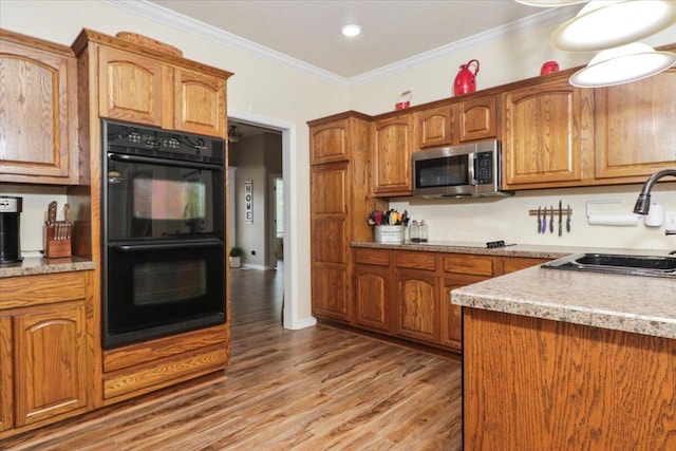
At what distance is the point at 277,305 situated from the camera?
4848 mm

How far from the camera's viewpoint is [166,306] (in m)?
2.38

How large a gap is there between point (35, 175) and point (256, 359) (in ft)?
6.31

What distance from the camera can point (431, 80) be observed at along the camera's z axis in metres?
3.73

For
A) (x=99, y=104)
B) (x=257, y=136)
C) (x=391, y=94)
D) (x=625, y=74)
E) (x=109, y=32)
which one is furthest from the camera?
(x=257, y=136)

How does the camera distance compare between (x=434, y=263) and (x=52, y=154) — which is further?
(x=434, y=263)

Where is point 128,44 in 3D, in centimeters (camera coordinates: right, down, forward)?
(-122, -105, 221)

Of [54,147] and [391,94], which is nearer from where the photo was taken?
[54,147]

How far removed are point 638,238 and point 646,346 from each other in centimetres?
227

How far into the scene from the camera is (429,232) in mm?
3777

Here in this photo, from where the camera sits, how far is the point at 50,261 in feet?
7.02

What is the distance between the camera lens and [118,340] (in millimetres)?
2174

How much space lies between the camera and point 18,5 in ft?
7.59

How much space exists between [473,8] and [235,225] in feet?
22.2

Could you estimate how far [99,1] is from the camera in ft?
8.61

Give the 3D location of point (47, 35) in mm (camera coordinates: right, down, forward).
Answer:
(-1838, -1201, 2408)

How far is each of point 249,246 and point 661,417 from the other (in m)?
7.86

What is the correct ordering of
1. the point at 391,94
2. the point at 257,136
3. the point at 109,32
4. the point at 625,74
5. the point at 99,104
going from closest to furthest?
1. the point at 625,74
2. the point at 99,104
3. the point at 109,32
4. the point at 391,94
5. the point at 257,136

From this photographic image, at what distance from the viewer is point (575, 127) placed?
2.61 meters

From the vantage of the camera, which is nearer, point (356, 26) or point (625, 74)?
point (625, 74)

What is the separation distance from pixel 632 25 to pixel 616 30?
44mm

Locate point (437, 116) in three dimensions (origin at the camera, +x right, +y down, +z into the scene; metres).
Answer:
(0.87, -0.95, 3.32)

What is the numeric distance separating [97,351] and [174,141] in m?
1.30
